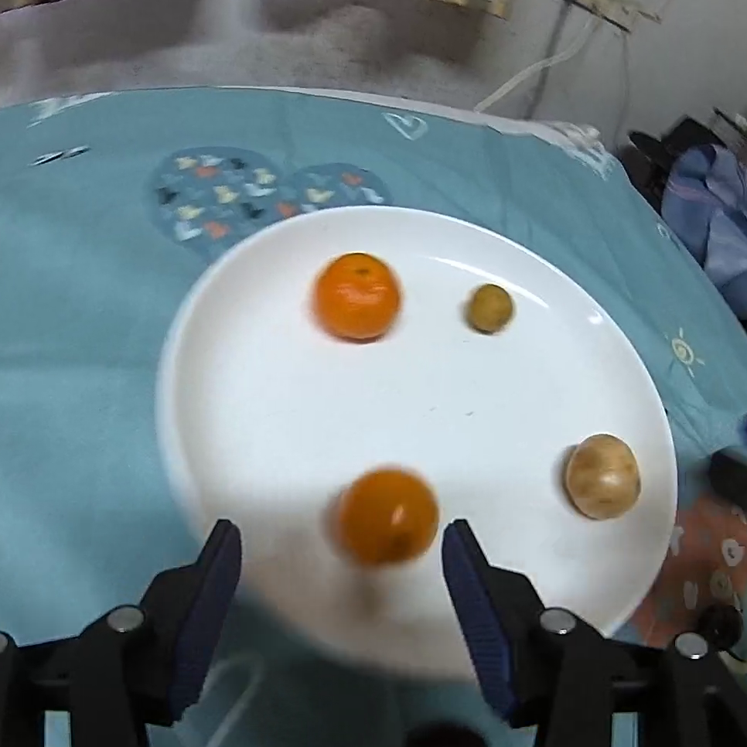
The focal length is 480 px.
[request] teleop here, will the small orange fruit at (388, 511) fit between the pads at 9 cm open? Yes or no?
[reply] Yes
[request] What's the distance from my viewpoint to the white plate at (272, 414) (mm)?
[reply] 212 mm
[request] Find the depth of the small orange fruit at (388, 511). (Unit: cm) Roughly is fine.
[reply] 16 cm
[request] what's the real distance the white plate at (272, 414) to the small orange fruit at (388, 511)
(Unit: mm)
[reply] 77 mm
